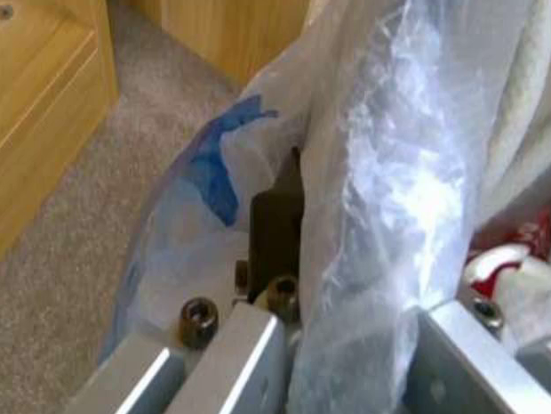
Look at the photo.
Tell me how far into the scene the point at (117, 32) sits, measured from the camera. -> 484 mm
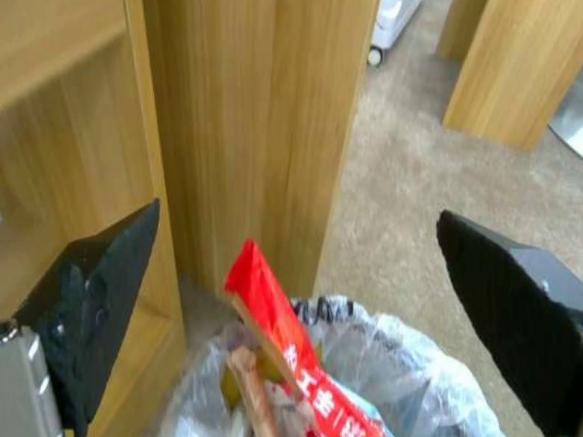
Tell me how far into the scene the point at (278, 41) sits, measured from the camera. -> 353 mm
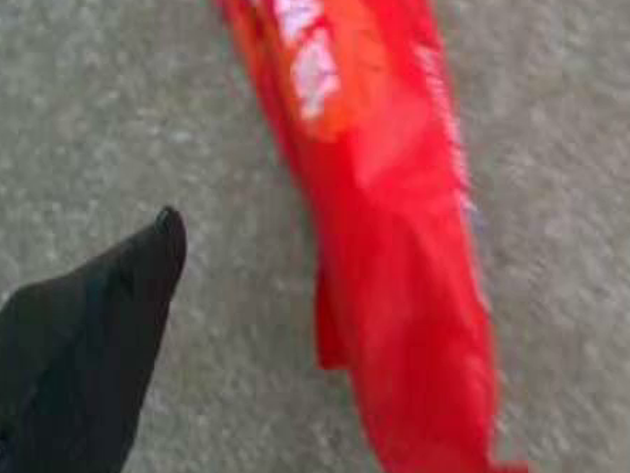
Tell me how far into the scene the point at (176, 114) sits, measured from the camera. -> 221 mm
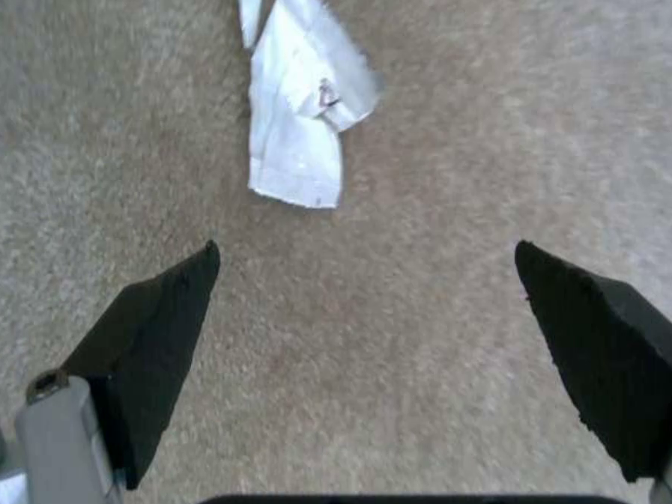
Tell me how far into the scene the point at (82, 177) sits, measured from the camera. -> 173 mm
